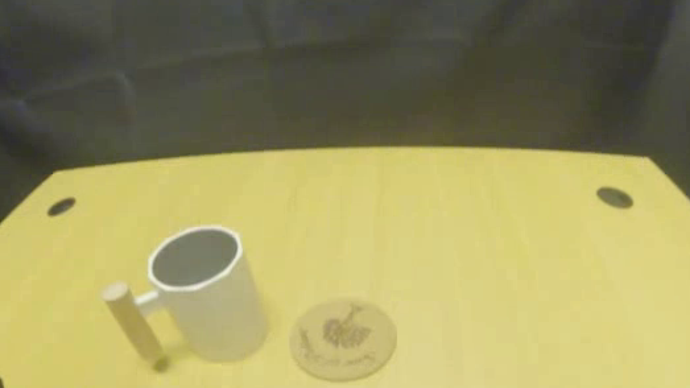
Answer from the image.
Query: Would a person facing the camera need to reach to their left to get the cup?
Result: no
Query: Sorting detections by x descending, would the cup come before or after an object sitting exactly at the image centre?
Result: after
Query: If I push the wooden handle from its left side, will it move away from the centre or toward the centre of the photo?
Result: toward the centre
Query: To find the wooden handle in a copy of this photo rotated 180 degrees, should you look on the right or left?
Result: right
